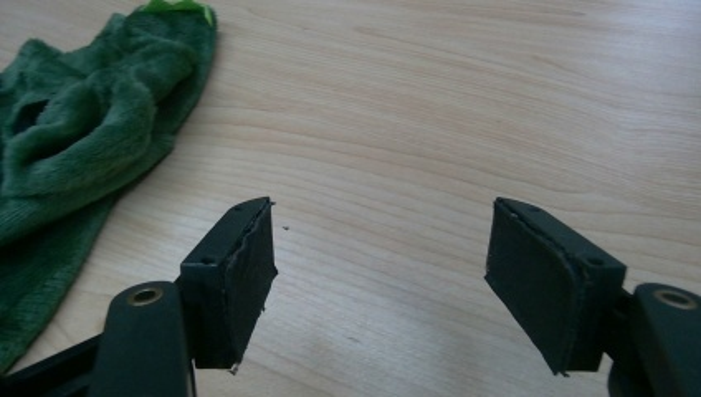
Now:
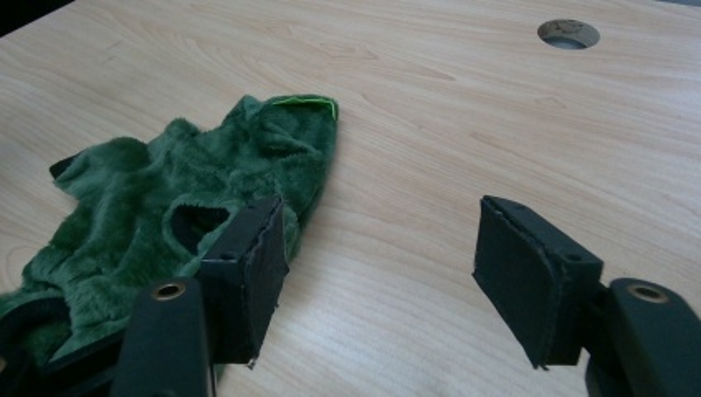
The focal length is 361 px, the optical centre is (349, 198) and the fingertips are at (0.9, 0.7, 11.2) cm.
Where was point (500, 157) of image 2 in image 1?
[383, 44]
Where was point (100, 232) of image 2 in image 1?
out of view
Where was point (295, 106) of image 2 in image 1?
[164, 11]
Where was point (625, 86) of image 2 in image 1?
out of view
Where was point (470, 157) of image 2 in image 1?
[354, 48]
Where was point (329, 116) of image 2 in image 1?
[203, 20]
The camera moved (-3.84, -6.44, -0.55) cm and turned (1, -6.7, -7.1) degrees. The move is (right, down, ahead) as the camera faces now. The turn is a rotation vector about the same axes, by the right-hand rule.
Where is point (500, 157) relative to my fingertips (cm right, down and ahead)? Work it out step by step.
Match in image 1: (383, 44)
Lens distortion: small
With the camera's turn undone = (383, 44) rotated by (-1, 6.7, 7.1) degrees = (445, 56)
Shift in y = 56 - 157 = -101 px
Pixels from centre = 56 - 198 = -142 px
Depth = (focal length × move down - pixels from centre × move ahead) / shift = (361 × (-6.44) - (-142) × (-0.55)) / (-101) = (-2324.84 - 78.1) / (-101) = -2402.94 / (-101) = 23.8 cm
Right of the camera = (x - centre x) × depth / focal length = (500 - 349) × 23.8 / 361 = 10.0 cm
Down from the camera = (y - centre y) × depth / focal length = (157 - 198) × 23.8 / 361 = -2.7 cm
From the fingertips = (right, down, depth) - fingertips = (10.0, -2.7, 23.8) - (0.9, 0.7, 11.2) = (9.1, -3.4, 12.6) cm
Between the fingers? no
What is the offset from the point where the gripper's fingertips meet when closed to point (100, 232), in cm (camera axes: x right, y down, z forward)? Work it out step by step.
Match in image 1: out of view, so can't triangulate
Estimated depth ≈ 20.0 cm
Right of the camera ≈ -14.0 cm
Down from the camera ≈ 1.9 cm
From the fingertips = (right, down, depth) - fingertips = (-14.0, 1.9, 20.0) - (0.9, 0.7, 11.2) = (-14.9, 1.2, 8.8) cm
Between the fingers? no
